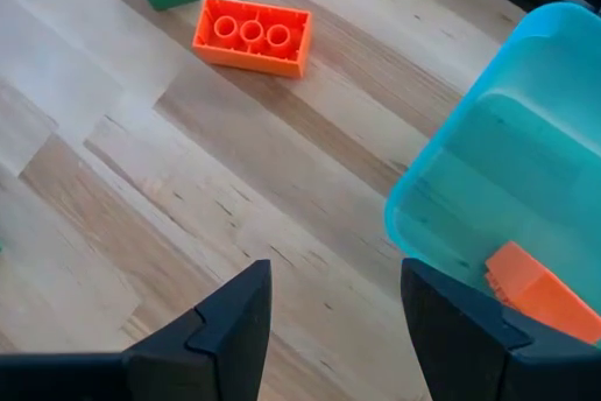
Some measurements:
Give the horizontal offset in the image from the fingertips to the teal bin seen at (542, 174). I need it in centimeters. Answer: For the teal bin seen at (542, 174): 12.7 cm to the right.
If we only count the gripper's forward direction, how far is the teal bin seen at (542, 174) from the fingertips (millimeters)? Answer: Roughly 116 mm.
